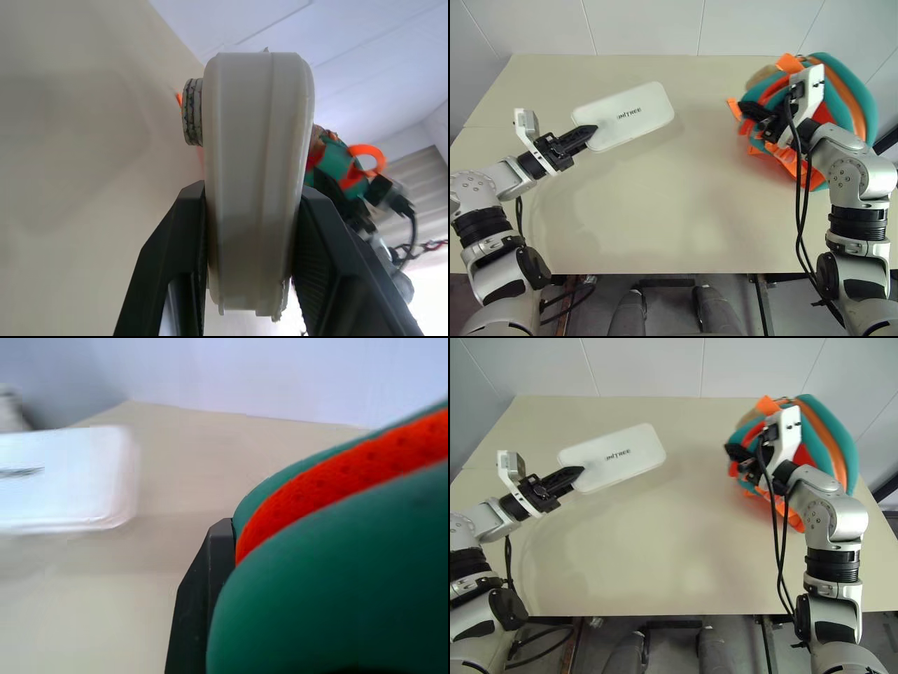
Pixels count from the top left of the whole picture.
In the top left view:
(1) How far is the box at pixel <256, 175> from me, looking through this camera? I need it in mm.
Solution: 68 mm
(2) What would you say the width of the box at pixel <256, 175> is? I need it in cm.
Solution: 2.5 cm
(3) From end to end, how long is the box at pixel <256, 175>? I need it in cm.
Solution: 7.8 cm
